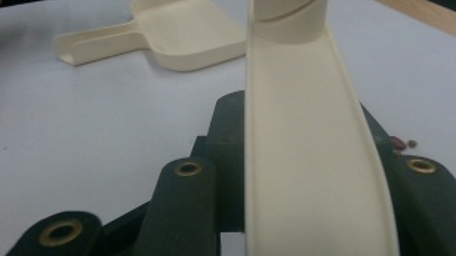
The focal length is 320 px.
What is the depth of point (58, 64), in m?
0.317
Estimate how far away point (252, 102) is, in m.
0.087
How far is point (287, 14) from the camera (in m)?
0.103
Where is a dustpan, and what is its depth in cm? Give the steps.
Pixel: (179, 27)
Endpoints: (56, 52), (234, 21)
Apparent size = √((234 - 56)² + (52 - 21)²) = 181 px
Physical size ≈ 18.6 cm
Distance from the camera = focal length × physical size / apparent size = 320 × 18.6 / 181 = 32.9 cm
